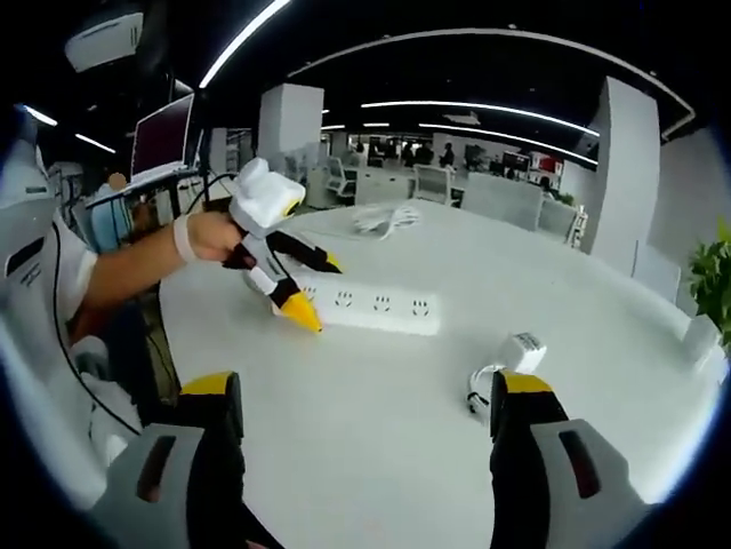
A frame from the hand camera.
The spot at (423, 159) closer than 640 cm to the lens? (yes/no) yes
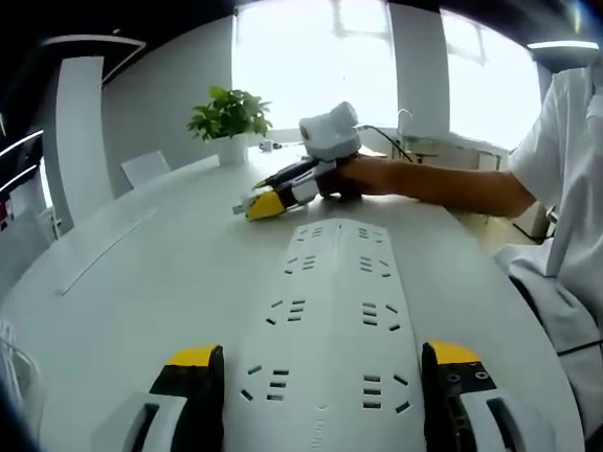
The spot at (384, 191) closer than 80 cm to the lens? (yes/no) yes
